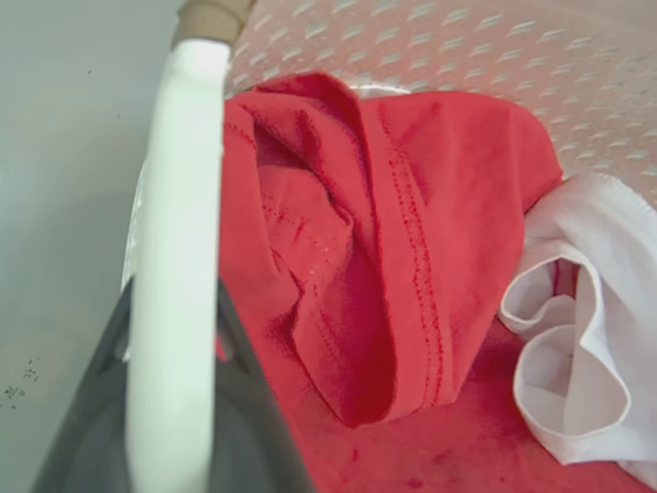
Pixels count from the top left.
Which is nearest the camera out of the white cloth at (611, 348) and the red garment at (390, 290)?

The red garment

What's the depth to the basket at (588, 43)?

21.9 centimetres

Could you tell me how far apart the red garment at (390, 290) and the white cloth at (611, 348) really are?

8.6 centimetres

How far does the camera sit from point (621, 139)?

26.8 centimetres

